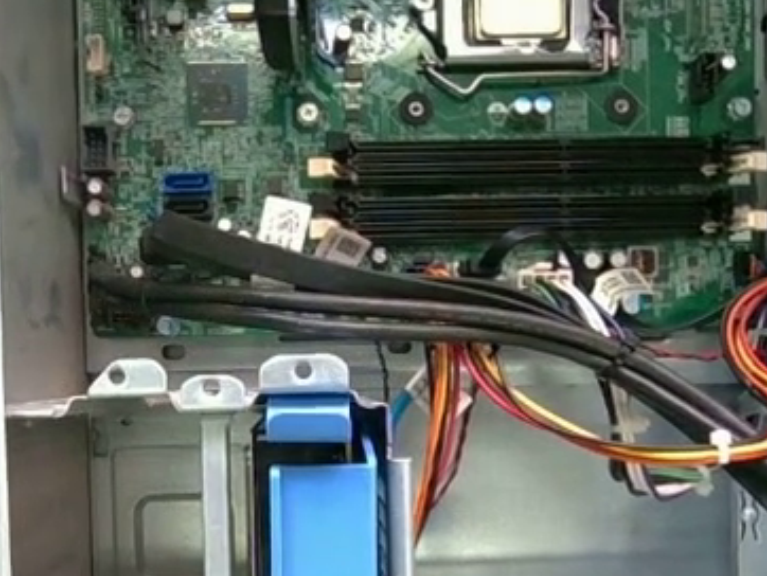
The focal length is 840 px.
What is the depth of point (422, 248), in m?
0.30
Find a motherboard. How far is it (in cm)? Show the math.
Position in the image: (397, 79)
Edge pixels: (81, 105), (755, 105)
Size in the image = 755 - 81 = 674 px
True size ≈ 24.5 cm
Depth = focal length * true size / size in the image = 840 * 24.5 / 674 = 30.5 cm
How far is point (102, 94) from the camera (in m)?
0.30
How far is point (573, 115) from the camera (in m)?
0.30
